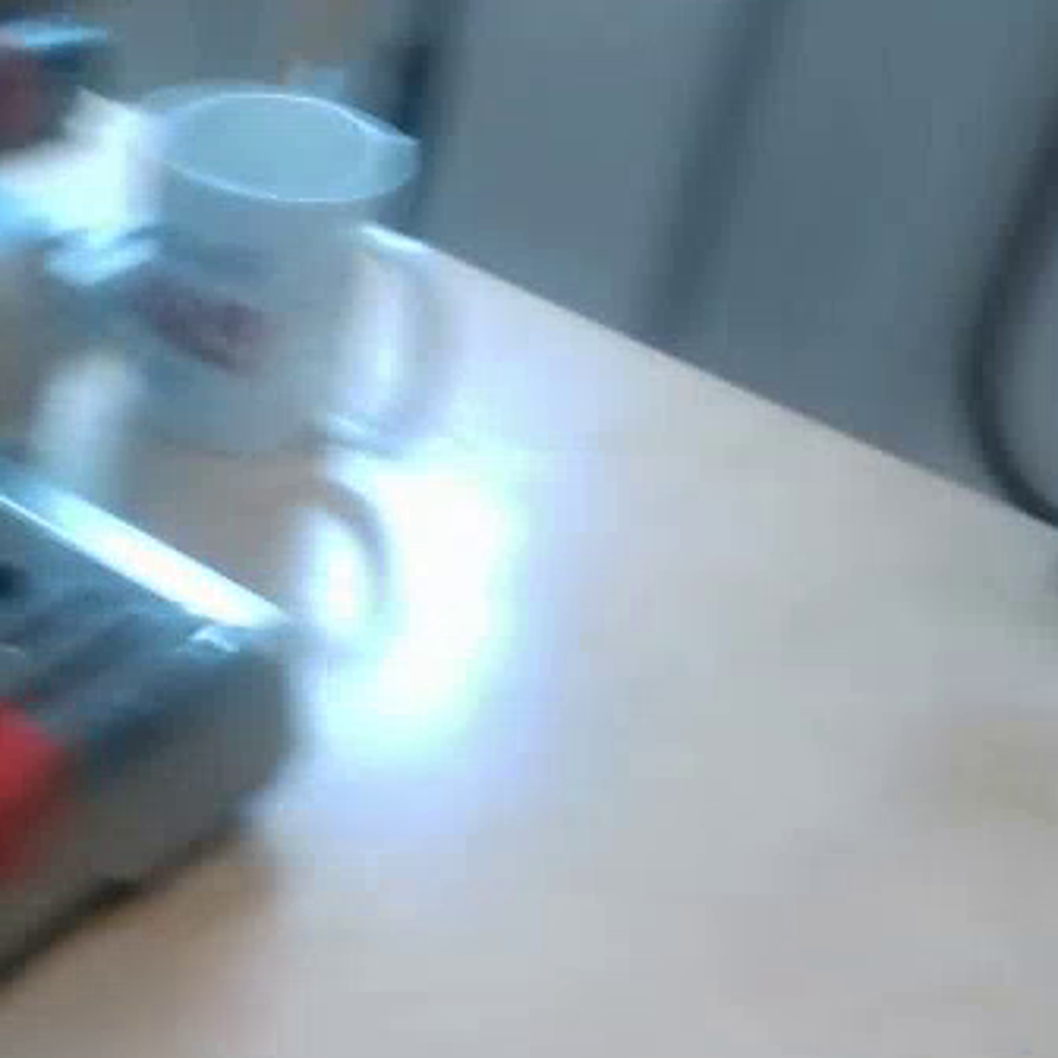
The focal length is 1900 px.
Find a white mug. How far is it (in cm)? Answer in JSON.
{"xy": [225, 294], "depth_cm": 61.0}
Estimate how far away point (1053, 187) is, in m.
1.072
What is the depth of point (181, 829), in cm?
48.0
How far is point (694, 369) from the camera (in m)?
0.724
